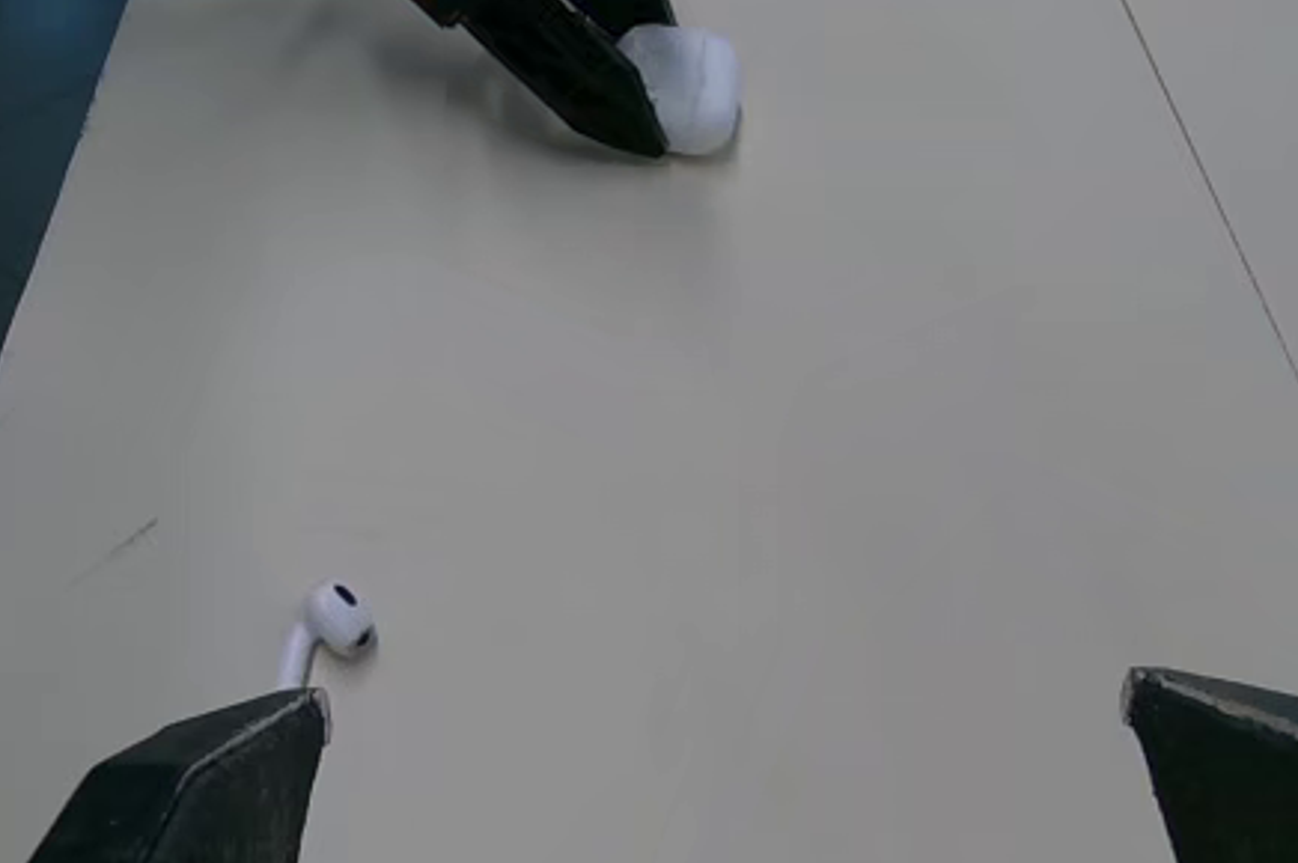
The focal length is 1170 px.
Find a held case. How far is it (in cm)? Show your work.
Position in the image: (689, 87)
Edges: (666, 27), (724, 150)
Span in the image = √((724 - 666)² + (150 - 27)²) = 136 px
Real span ≈ 4.5 cm
Depth = focal length × real span / span in the image = 1170 × 4.5 / 136 = 38.7 cm
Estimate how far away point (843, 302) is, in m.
0.351
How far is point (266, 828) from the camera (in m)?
0.089
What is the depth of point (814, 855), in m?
0.255
